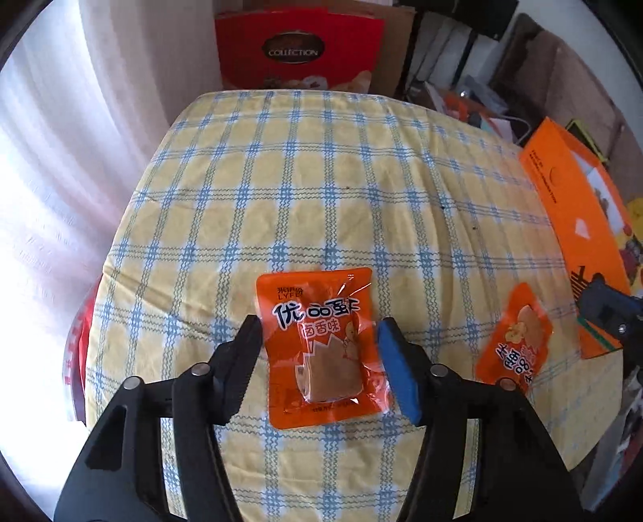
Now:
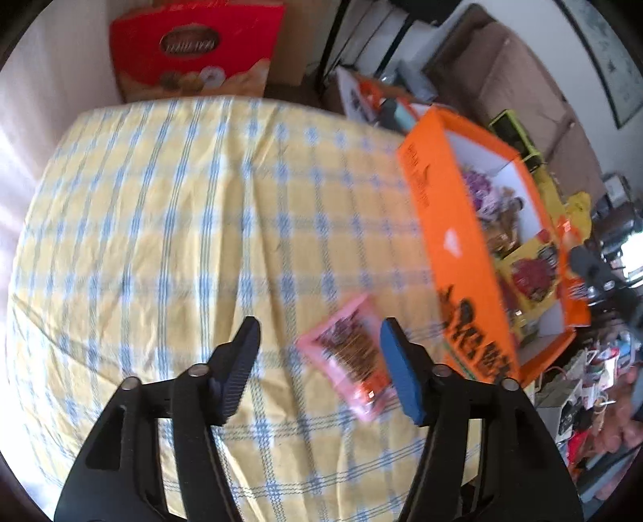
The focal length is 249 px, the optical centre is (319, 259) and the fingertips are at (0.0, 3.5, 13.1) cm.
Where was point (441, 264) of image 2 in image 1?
[571, 249]
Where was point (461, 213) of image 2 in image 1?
[588, 205]
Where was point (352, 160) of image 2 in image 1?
[495, 161]
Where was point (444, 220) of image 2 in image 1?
[572, 212]
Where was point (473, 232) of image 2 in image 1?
[600, 220]
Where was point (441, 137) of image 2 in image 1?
[561, 143]
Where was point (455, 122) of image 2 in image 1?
[561, 131]
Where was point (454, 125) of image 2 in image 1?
[563, 134]
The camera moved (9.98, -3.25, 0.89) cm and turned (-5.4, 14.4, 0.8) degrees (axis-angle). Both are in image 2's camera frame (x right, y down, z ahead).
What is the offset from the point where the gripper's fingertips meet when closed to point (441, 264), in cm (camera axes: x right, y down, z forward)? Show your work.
In image 1: (571, 249)
Lens distortion: too large to triangulate
Depth ≈ 18.9 cm
Right of the camera ≈ 10.1 cm
Down from the camera ≈ 0.4 cm
Offset = (right, down, depth) - fingertips = (10.1, 0.4, 18.9) - (0.0, 3.5, 13.1) = (10.1, -3.1, 5.8) cm
Between the fingers? no
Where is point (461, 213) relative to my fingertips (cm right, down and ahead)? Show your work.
In image 1: (588, 205)
Lens distortion: too large to triangulate
Depth ≈ 15.6 cm
Right of the camera ≈ 10.3 cm
Down from the camera ≈ -3.3 cm
Offset = (right, down, depth) - fingertips = (10.3, -3.3, 15.6) - (0.0, 3.5, 13.1) = (10.3, -6.8, 2.5) cm
Between the fingers? no
